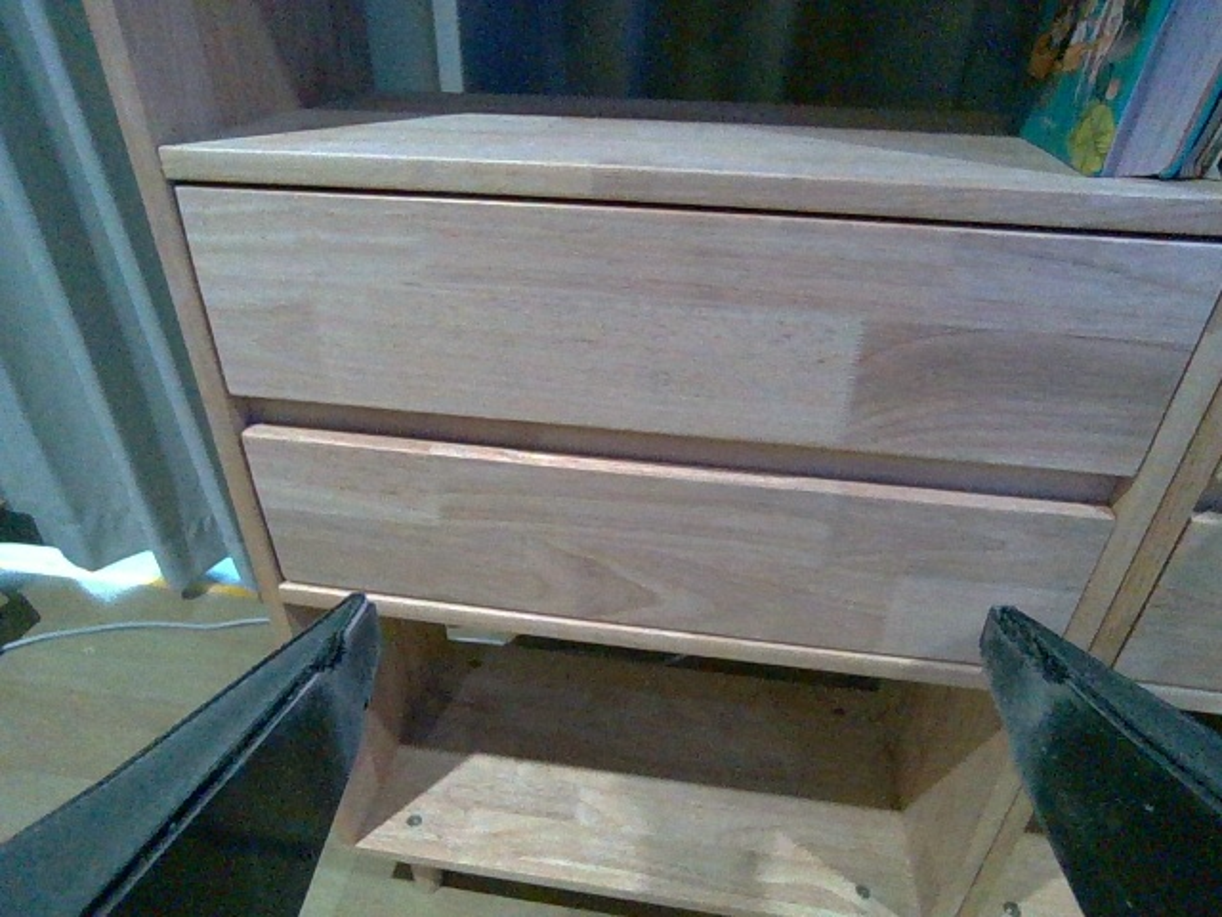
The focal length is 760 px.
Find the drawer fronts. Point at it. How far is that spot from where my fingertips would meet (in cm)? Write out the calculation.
Where the fingertips would meet: at (677, 629), depth ≈ 10.2 cm
Drawer fronts: at (669, 325), depth ≈ 41.4 cm
Forward = object depth − fingertip depth = 41.4 − 10.2 = 31.2 cm
Right of the fingertips ≈ 2.3 cm
Down from the fingertips ≈ -9.9 cm
Total distance = √(forward² + right² + down²) = √(31.2² + 2.3² + (-9.9)²) = 32.8 cm
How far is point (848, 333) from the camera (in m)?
0.400
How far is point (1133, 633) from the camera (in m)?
0.481
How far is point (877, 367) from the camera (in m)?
0.408
